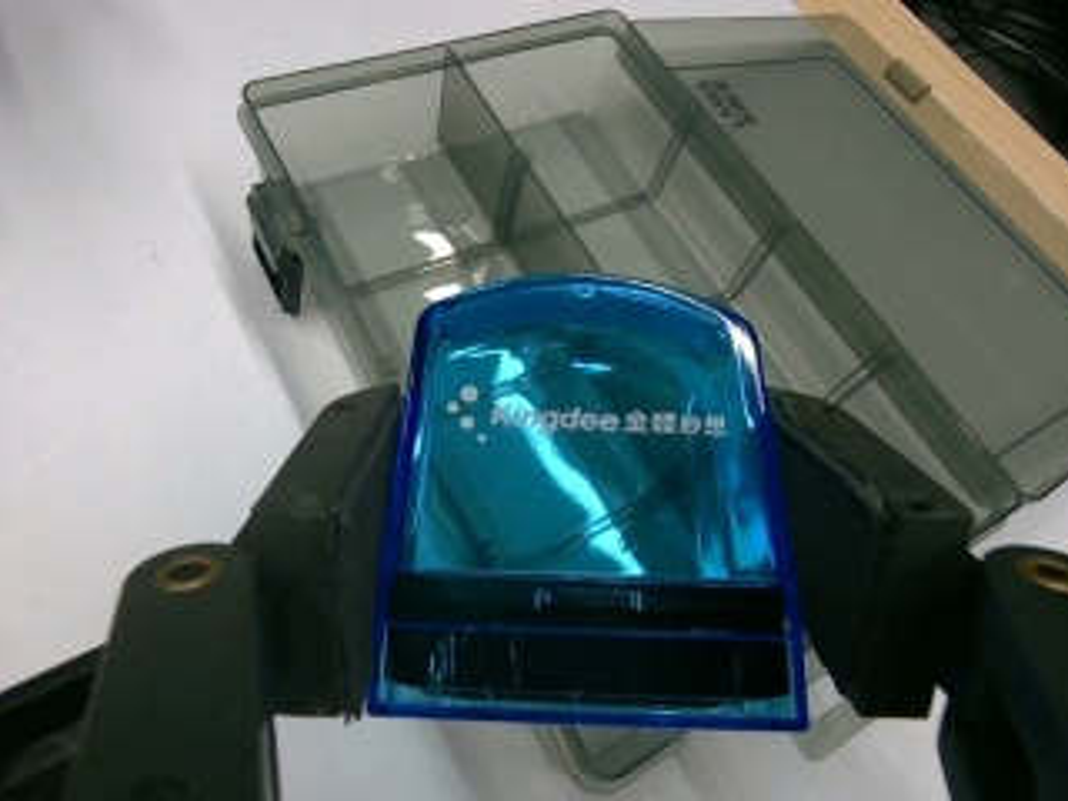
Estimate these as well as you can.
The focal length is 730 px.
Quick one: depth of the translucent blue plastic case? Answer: 7.3 cm
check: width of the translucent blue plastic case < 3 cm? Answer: no
